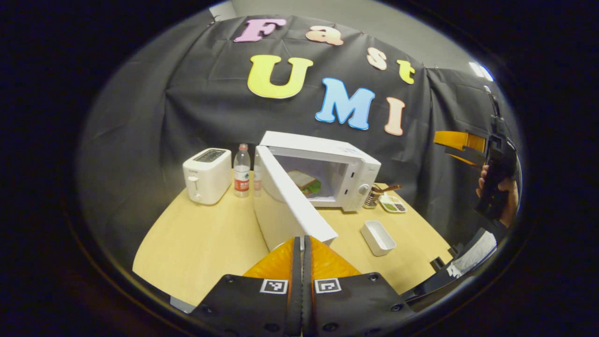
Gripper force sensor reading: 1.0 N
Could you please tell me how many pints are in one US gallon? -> Eight US pints
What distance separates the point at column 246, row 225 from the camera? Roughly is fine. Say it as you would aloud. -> forty-five centimetres
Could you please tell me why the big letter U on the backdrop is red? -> The big letter U is actually yellow, not red.
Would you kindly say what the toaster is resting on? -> The toaster is resting on the light wooden table.
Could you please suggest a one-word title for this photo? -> Kitchenette
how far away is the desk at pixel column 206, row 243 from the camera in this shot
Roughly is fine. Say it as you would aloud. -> thirty-two centimetres
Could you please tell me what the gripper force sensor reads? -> The gripper force sensor reads 1.0 N.
